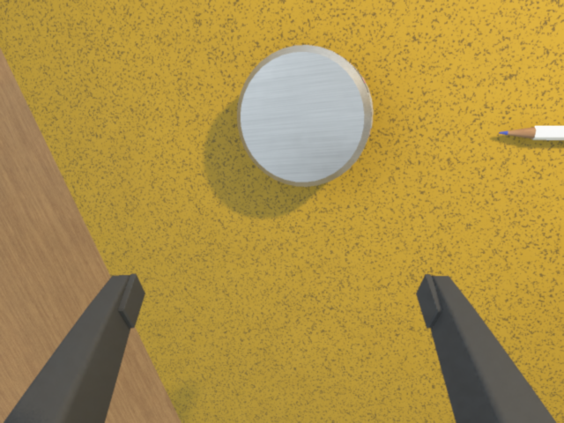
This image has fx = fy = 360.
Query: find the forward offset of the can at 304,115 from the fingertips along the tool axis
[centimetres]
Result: Around 12.3 cm forward.
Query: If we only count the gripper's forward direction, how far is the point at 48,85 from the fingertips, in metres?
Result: That'd be 0.215 m.
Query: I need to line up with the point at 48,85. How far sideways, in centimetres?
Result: From here, 19.4 cm to the left.
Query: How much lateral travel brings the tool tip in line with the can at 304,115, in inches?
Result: 0.6 in to the right.
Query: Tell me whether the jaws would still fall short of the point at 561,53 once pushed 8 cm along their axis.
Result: yes
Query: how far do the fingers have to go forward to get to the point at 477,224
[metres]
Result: Still 0.096 m.
